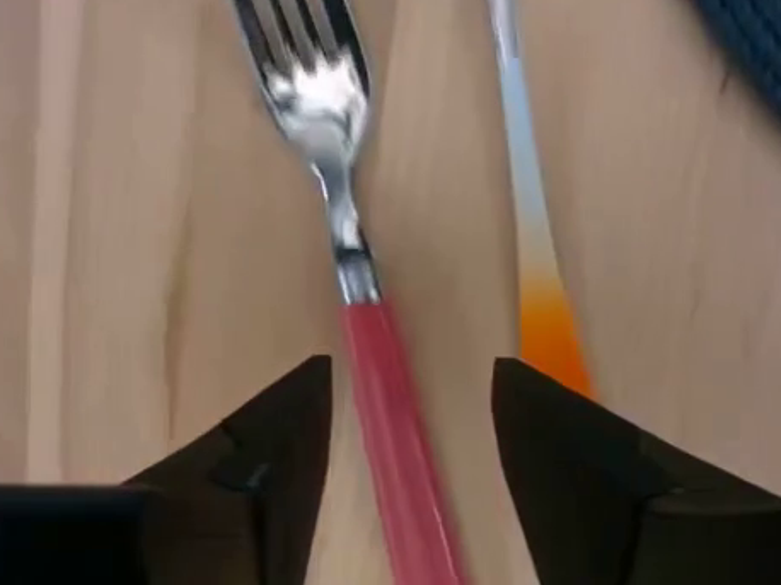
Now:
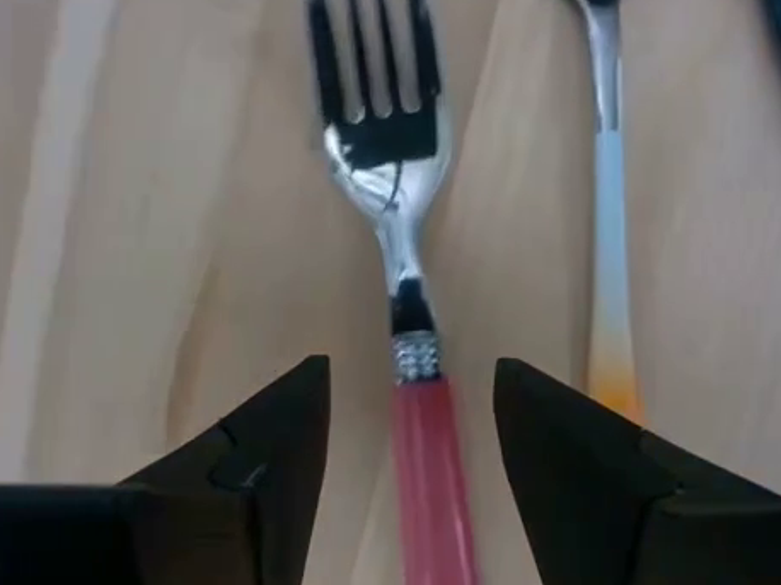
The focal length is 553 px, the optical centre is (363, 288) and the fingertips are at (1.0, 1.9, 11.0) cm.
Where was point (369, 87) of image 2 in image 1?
[292, 45]
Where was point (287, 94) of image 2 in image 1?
[229, 62]
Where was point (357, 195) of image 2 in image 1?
[296, 148]
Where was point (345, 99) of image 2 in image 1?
[275, 59]
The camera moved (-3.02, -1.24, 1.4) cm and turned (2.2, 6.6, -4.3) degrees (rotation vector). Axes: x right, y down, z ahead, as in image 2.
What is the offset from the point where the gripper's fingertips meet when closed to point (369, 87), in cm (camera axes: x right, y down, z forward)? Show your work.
Match in image 1: (292, 45)
Lens distortion: small
With the camera's turn undone = (292, 45) rotated by (-2.2, -6.6, 4.3) degrees = (246, 58)
Parallax in x = 246 − 369 = -123 px
Pixels from centre = 246 − 363 = -117 px
Depth = (focal length × move right − pixels from centre × move ahead) ÷ parallax = (553 × (-3.02) − (-117) × 1.4) ÷ (-123) = (-1670.06 − (-163.8)) ÷ (-123) = -1506.26 ÷ (-123) = 12.2 cm
Right of the camera = (x − centre x) × depth ÷ focal length = (369 − 363) × 12.2 ÷ 553 = 0.1 cm
Down from the camera = (y − centre y) × depth ÷ focal length = (87 − 288) × 12.2 ÷ 553 = -4.4 cm
From the fingertips = (right, down, depth) − fingertips = (0.1, -4.4, 12.2) − (1.0, 1.9, 11.0) = (-0.9, -6.3, 1.2) cm
Between the fingers? no
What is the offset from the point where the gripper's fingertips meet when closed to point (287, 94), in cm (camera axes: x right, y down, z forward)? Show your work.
Match in image 1: (229, 62)
Lens distortion: small
With the camera's turn undone = (229, 62) rotated by (-2.2, -6.6, 4.3) degrees = (179, 67)
Parallax in x = 179 − 287 = -108 px
Pixels from centre = 179 − 363 = -184 px
Depth = (focal length × move right − pixels from centre × move ahead) ÷ parallax = (553 × (-3.02) − (-184) × 1.4) ÷ (-108) = (-1670.06 − (-257.6)) ÷ (-108) = -1412.46 ÷ (-108) = 13.1 cm
Right of the camera = (x − centre x) × depth ÷ focal length = (287 − 363) × 13.1 ÷ 553 = -1.8 cm
Down from the camera = (y − centre y) × depth ÷ focal length = (94 − 288) × 13.1 ÷ 553 = -4.6 cm
From the fingertips = (right, down, depth) − fingertips = (-1.8, -4.6, 13.1) − (1.0, 1.9, 11.0) = (-2.8, -6.5, 2.1) cm
Between the fingers? no
